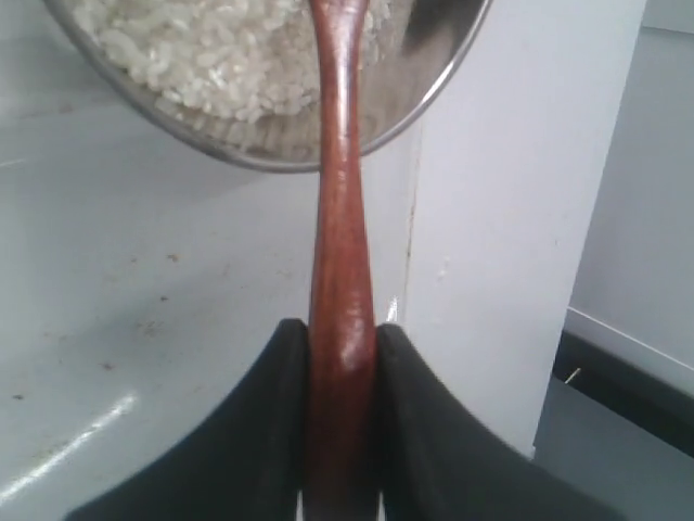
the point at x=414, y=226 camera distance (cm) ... 30
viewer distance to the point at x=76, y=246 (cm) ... 16
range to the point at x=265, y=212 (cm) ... 21
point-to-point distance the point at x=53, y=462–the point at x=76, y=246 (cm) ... 8
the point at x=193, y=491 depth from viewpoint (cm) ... 6
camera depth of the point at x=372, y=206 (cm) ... 26
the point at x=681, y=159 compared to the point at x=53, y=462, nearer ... point at x=53, y=462
